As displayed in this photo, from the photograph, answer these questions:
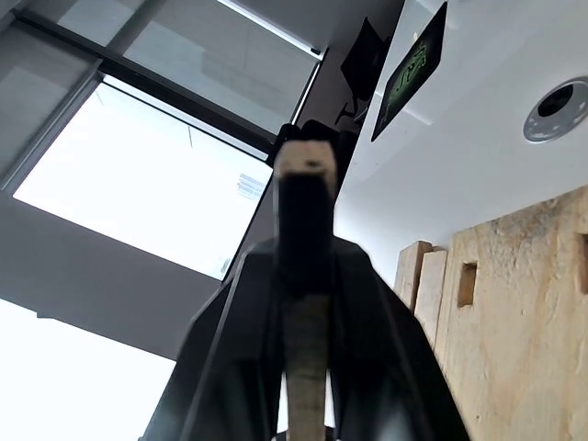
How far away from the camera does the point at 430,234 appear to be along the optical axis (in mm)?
332

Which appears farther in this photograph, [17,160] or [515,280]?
[17,160]

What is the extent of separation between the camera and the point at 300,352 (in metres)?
0.073

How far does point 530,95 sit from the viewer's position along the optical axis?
276 mm

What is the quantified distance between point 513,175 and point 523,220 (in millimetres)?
81

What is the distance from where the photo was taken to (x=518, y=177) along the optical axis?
0.247 m

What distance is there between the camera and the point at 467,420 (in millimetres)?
175

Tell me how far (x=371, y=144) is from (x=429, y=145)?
32.2 centimetres

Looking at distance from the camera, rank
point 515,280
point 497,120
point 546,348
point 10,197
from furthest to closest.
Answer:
point 10,197 → point 497,120 → point 515,280 → point 546,348

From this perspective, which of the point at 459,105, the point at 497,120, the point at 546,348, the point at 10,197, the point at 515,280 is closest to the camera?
the point at 546,348

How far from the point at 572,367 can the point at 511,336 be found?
0.120 ft

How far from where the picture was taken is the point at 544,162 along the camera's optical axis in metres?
0.228

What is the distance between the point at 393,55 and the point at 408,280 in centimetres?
91.0

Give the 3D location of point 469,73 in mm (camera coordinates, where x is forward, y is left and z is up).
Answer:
(412, -252, 236)

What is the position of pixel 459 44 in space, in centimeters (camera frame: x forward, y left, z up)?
(48.9, -28.2, 33.3)

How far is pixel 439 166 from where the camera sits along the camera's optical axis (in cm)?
37.7

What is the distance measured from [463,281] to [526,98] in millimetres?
206

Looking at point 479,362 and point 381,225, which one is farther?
point 381,225

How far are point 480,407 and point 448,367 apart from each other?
3.4 centimetres

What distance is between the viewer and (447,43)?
54.1 centimetres

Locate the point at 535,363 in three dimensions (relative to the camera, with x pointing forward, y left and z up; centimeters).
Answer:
(15.3, -13.0, -7.2)

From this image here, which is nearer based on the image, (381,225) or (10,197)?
(381,225)

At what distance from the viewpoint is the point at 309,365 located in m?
0.074
